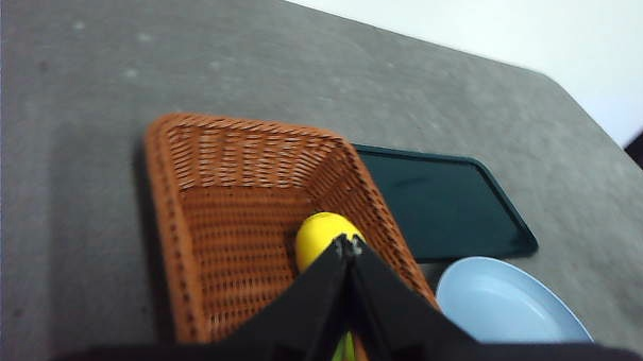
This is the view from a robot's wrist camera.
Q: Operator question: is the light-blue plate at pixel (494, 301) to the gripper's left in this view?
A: Nope.
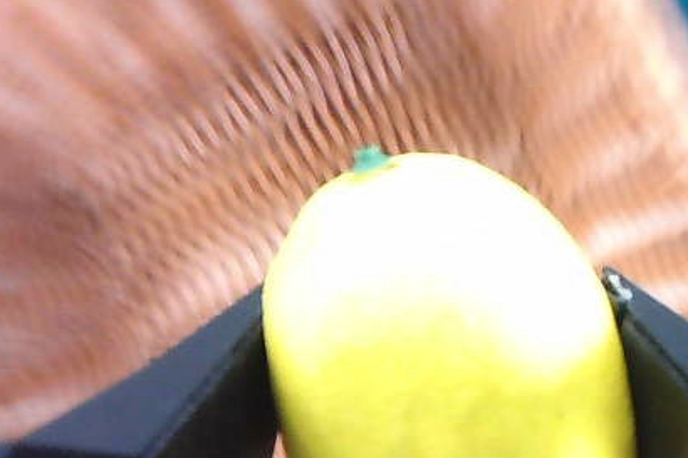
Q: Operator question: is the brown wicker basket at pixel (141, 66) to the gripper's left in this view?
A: Yep.
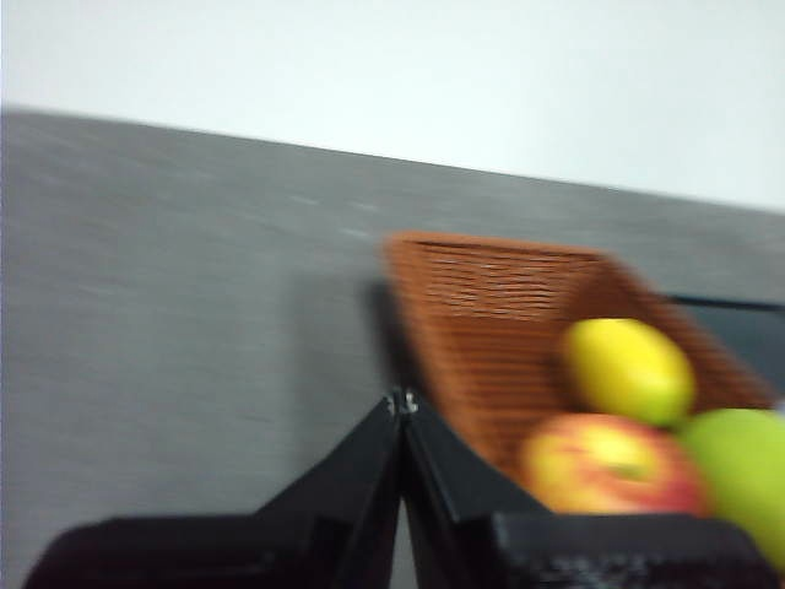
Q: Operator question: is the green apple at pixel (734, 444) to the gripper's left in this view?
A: Nope.
